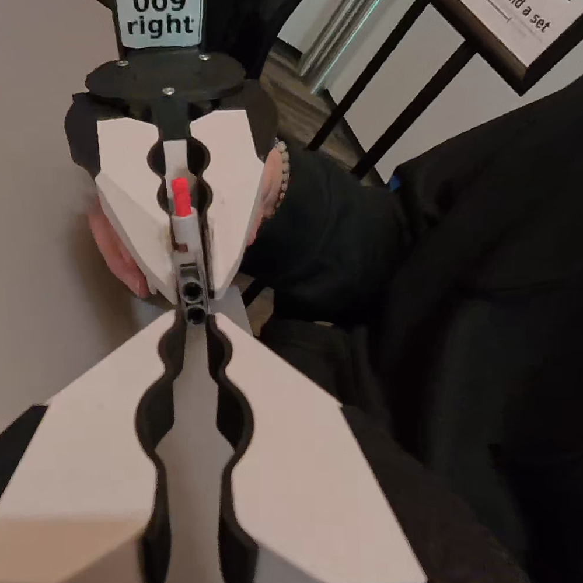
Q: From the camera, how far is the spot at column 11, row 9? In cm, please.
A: 40cm
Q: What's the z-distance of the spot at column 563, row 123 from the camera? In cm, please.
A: 37cm
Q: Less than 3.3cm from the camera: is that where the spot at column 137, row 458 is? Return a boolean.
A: false
